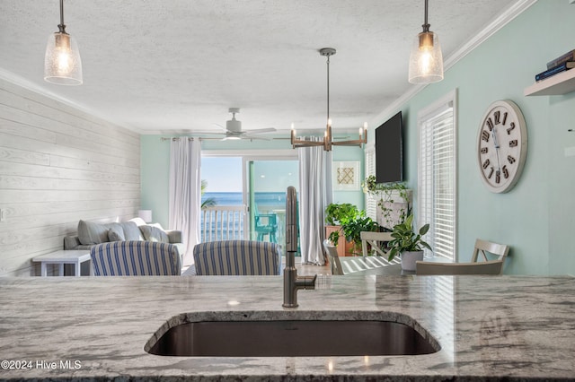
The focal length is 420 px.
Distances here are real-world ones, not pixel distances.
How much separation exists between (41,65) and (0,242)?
172 cm

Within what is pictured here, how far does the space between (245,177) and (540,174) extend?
232 inches

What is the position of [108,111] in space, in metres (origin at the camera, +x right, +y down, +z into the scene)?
(-2.51, -1.12, 5.83)

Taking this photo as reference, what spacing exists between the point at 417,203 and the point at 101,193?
4371mm

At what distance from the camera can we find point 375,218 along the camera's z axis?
6605 millimetres

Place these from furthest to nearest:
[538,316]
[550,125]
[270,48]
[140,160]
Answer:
[140,160] → [270,48] → [550,125] → [538,316]

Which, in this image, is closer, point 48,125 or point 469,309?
point 469,309

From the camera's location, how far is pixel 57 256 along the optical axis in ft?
14.8

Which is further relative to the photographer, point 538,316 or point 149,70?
point 149,70

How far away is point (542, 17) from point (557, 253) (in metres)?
1.31

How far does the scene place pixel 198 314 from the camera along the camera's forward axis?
1.17 metres

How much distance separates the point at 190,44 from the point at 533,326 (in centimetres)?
304

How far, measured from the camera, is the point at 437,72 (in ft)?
5.41

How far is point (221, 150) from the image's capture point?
7.76 meters

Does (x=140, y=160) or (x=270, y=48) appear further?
(x=140, y=160)

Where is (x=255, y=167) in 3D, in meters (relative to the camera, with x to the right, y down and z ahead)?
(-0.60, -0.45, 7.82)

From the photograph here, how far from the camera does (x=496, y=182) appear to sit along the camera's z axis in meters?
2.76

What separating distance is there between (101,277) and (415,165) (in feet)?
12.2

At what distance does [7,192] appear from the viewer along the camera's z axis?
4027 mm

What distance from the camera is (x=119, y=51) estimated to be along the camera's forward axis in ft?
11.2

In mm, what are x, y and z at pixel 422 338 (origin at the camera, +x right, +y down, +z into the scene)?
(344, 376, 1058)

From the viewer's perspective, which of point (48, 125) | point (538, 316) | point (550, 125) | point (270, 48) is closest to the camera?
point (538, 316)

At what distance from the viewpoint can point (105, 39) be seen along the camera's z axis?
3162 mm
